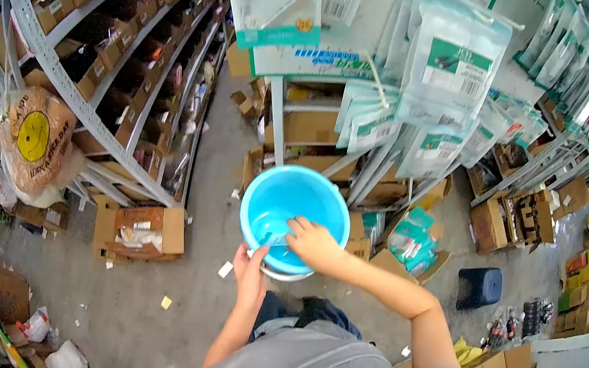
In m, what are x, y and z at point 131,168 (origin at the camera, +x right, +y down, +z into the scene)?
(-0.705, -0.066, 0.825)

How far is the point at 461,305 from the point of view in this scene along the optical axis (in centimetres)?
126.0

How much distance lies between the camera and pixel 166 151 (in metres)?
1.144

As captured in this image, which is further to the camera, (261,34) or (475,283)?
(475,283)

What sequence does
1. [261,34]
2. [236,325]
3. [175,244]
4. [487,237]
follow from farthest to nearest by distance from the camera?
1. [487,237]
2. [175,244]
3. [236,325]
4. [261,34]

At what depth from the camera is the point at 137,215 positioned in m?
1.268

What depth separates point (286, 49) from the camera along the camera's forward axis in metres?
0.399

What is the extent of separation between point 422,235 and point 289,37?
139.3cm

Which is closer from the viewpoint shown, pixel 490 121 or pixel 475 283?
pixel 490 121

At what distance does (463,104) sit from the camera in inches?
11.66

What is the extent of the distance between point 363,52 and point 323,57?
84 mm

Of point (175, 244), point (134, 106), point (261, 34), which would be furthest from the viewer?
point (175, 244)

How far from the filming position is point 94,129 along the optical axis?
55.7cm

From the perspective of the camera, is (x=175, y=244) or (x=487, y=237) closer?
(x=175, y=244)

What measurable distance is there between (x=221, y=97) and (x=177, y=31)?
0.886 meters

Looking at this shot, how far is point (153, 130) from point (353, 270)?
119.8cm

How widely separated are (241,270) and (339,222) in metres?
0.216

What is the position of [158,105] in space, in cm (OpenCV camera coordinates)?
(-76.5, -43.9, 109.4)

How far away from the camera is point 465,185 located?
5.560 feet

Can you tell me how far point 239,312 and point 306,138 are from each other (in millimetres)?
610

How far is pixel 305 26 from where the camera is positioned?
0.268 meters

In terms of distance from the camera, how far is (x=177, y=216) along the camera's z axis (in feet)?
3.939

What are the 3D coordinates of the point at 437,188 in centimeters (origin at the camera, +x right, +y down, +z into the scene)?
(94.9, 3.4, 133.3)
